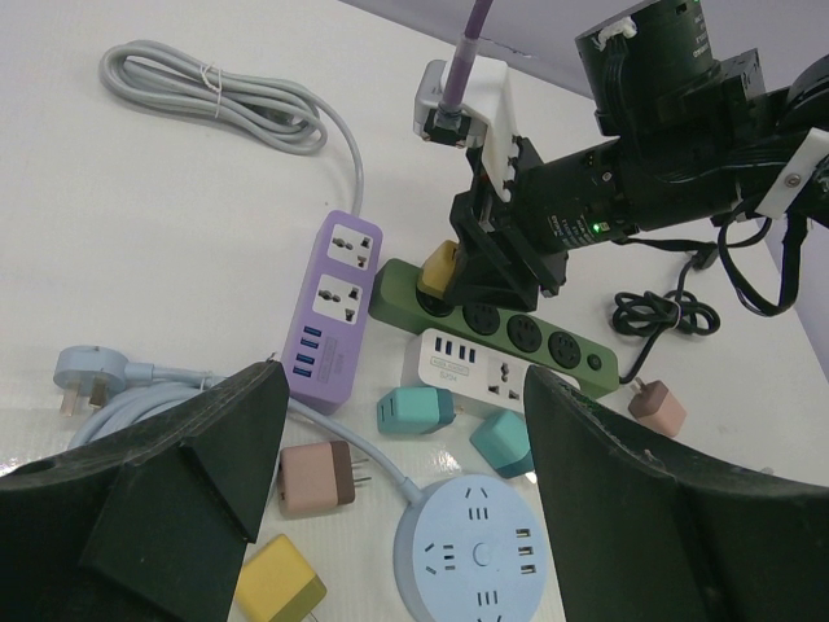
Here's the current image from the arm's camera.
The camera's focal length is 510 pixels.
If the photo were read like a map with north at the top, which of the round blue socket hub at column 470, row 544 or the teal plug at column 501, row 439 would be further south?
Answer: the round blue socket hub
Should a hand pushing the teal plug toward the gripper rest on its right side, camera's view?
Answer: yes
